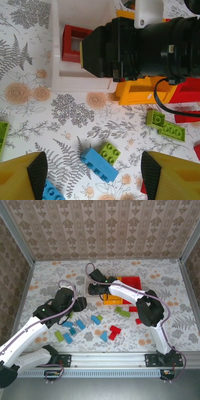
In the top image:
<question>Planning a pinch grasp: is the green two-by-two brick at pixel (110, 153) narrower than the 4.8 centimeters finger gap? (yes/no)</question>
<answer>yes</answer>
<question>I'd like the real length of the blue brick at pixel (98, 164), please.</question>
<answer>Roughly 6.8 centimeters.</answer>
